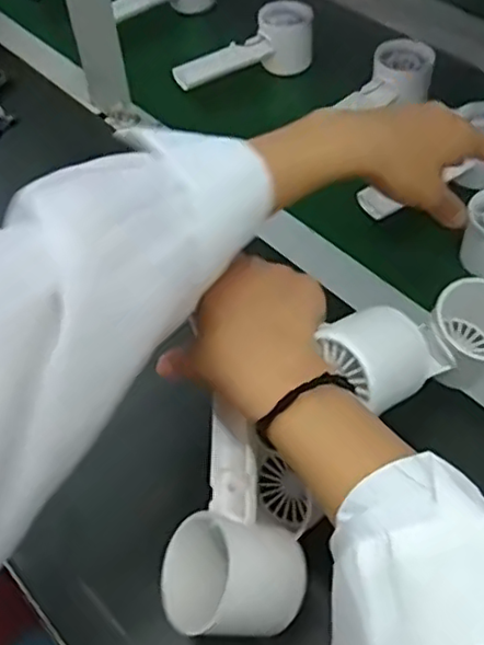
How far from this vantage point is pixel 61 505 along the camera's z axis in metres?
0.454

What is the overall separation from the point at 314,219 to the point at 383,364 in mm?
273

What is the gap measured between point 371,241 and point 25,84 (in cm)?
40.5

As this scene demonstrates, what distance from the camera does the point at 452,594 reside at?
232 millimetres

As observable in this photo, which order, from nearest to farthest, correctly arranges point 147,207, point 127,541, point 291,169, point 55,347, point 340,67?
point 55,347 < point 147,207 < point 291,169 < point 127,541 < point 340,67

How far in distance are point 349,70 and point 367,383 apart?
1.673 feet

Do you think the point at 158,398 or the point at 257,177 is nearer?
the point at 257,177

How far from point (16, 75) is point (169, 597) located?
1.969 feet

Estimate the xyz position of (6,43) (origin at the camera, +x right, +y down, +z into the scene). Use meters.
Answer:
(-0.258, -0.306, 0.757)

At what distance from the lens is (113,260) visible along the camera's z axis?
0.301 m

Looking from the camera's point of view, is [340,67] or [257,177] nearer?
[257,177]

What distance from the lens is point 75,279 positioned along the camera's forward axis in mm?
293

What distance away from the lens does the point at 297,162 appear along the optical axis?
365 millimetres

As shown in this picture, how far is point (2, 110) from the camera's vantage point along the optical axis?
0.695 meters

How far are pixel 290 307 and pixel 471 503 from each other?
142 millimetres

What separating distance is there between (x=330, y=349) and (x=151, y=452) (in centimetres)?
17.1

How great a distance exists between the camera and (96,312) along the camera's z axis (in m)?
0.296

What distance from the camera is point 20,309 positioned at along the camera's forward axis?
0.928ft

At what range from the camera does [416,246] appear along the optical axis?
1.905 feet

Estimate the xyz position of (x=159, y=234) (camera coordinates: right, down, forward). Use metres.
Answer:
(-0.038, -0.040, 0.315)

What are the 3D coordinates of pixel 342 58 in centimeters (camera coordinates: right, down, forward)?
(11.0, -28.7, 73.7)

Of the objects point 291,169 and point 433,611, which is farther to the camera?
point 291,169

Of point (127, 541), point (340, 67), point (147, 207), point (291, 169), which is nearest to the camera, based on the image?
point (147, 207)
